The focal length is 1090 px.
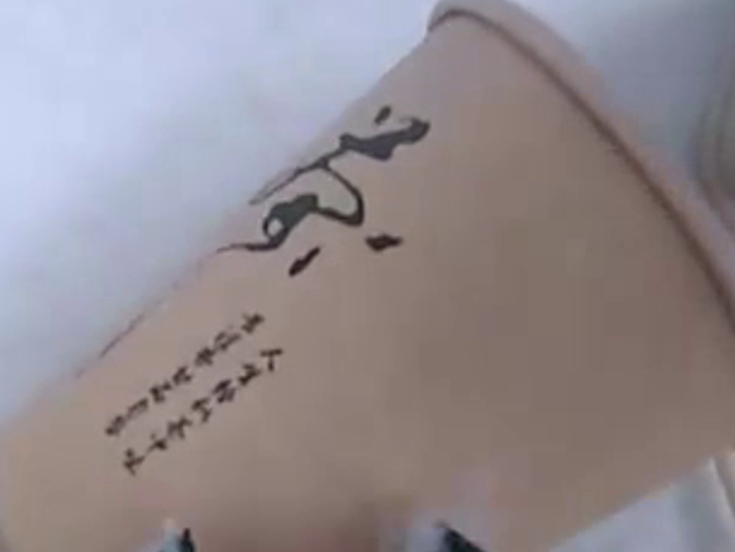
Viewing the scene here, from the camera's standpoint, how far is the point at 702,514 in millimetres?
188

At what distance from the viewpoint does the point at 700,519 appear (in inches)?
7.40

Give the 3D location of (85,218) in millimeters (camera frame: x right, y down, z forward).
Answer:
(-51, -11, 195)

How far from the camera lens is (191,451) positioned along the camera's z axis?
12.9 centimetres

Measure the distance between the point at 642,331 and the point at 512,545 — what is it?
29mm

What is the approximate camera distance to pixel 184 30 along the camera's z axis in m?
0.20

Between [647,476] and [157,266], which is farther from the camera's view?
[157,266]

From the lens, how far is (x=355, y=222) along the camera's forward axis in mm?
123

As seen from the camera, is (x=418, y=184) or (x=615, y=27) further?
(x=615, y=27)

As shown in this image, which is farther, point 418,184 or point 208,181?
point 208,181

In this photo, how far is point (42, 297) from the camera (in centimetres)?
19.1

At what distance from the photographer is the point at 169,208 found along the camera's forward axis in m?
0.20

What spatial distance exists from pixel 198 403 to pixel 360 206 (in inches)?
1.20

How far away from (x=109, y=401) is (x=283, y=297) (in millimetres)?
29

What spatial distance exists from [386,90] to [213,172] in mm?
75

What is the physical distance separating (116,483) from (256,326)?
0.093ft

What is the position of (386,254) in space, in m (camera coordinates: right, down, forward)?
(0.002, -0.002, 0.121)

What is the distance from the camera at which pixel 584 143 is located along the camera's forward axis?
11.7cm

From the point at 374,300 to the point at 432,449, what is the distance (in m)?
0.02

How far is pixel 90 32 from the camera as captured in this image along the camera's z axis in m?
0.20

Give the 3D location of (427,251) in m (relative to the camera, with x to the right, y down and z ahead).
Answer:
(0.006, -0.003, 0.120)
